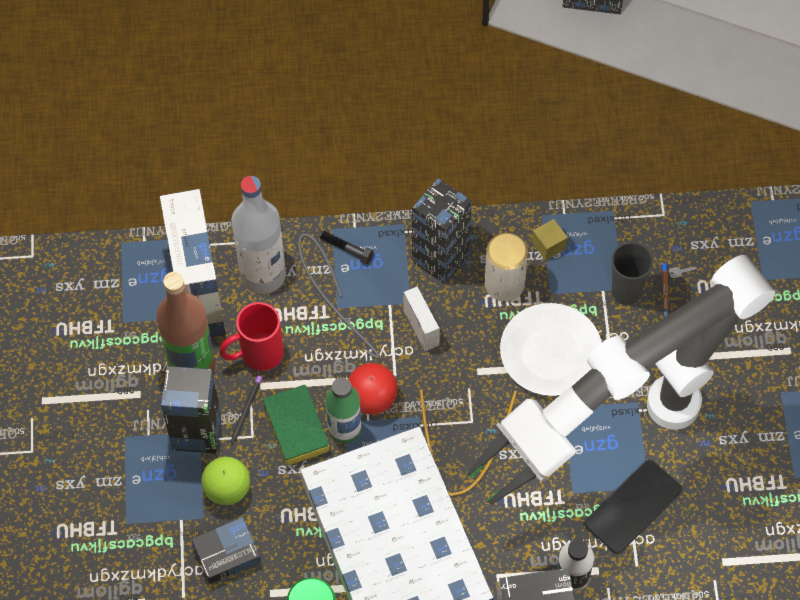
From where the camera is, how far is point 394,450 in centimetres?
350.9

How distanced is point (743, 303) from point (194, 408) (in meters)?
0.840

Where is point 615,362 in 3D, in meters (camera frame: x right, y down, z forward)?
(0.316, 0.092, 3.295)

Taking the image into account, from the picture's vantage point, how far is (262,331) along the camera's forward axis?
3655mm

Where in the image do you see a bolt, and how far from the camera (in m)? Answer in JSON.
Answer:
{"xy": [348, 247], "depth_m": 3.712}

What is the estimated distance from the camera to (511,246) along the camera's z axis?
11.794 feet

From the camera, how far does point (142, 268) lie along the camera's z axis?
3719 millimetres

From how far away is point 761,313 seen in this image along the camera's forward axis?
3.674 metres

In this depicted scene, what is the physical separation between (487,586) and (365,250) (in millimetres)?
624

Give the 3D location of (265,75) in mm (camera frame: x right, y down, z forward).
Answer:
(-290, -485, 4847)

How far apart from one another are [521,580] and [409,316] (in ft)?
1.785

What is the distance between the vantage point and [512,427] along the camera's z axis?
11.000ft

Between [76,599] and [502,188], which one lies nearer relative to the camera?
[76,599]

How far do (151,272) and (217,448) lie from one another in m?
0.338

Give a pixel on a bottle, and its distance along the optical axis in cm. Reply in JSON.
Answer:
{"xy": [258, 240], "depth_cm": 352.9}

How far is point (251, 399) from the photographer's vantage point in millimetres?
3603

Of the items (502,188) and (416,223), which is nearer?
(416,223)

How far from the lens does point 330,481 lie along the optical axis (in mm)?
3487

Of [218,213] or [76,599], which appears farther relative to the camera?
[218,213]
